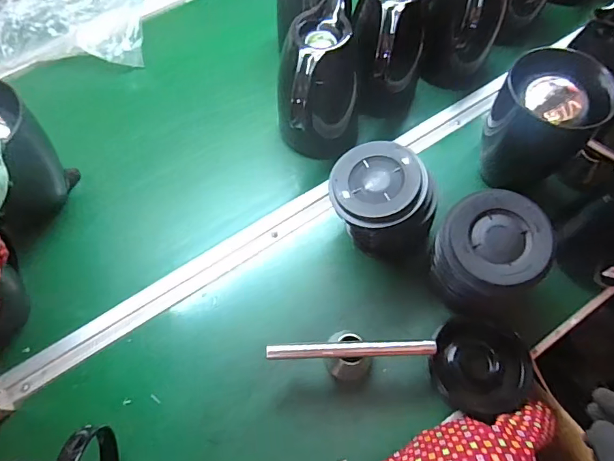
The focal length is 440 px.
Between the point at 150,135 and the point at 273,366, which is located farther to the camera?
the point at 150,135

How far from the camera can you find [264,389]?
577 millimetres

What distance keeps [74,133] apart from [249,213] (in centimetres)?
33.1

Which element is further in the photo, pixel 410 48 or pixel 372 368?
pixel 410 48

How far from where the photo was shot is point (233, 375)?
58.1 centimetres

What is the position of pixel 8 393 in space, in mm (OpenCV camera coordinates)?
(-382, 208, 568)

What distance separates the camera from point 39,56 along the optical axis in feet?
2.585

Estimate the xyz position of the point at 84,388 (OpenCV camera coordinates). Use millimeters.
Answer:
(-284, 201, 566)

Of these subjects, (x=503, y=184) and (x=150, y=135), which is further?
(x=150, y=135)

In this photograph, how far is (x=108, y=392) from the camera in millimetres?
566

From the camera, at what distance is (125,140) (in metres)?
0.748

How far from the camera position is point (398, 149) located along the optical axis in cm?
56.2

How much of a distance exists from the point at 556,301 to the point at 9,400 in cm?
72.7

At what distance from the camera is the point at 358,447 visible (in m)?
0.540

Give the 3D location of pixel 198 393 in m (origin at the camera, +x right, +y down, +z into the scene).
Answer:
(-0.140, 0.210, 0.570)

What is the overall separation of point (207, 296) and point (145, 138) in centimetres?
31.4

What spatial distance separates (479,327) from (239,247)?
353mm

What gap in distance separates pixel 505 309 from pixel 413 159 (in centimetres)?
22.8

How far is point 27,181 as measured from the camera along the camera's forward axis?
24.70 inches

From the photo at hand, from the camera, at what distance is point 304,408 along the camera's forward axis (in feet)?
1.852

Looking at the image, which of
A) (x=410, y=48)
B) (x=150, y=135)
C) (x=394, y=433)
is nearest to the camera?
(x=394, y=433)

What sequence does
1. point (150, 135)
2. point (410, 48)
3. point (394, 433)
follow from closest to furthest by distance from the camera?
point (394, 433) → point (410, 48) → point (150, 135)

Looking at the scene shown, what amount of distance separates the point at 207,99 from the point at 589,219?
0.634 m
